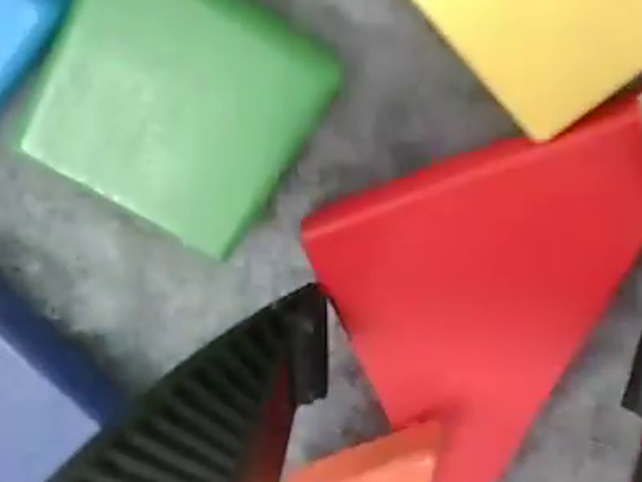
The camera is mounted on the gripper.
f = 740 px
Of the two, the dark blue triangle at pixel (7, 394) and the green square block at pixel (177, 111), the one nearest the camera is the green square block.
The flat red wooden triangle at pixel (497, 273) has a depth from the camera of 0.12 metres.
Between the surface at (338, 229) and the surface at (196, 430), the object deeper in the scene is the surface at (338, 229).
